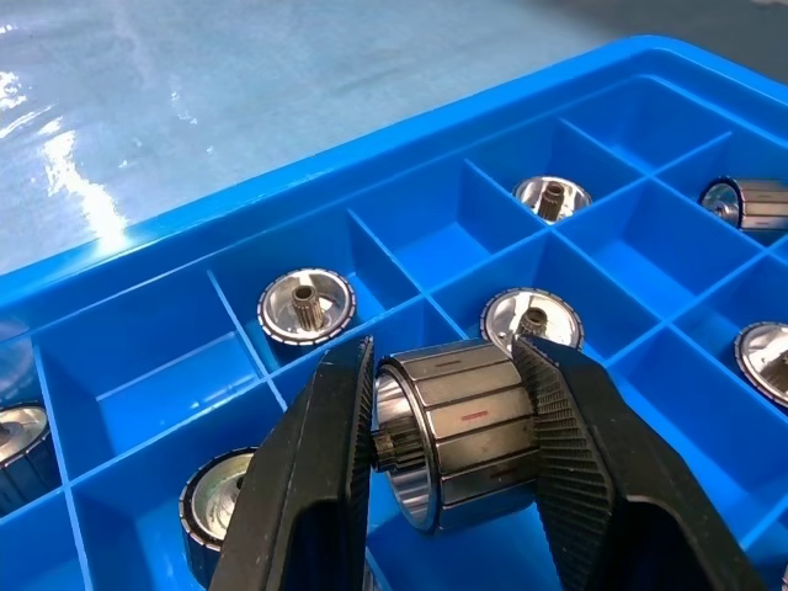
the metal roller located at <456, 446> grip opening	28 mm.
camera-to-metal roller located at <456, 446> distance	79 mm.
